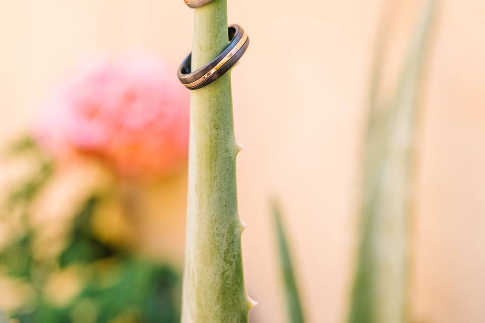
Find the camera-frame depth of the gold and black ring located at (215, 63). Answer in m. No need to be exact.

approx. 0.17 m

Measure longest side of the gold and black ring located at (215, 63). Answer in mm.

approx. 21 mm

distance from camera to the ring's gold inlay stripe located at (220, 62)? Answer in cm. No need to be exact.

approx. 17 cm

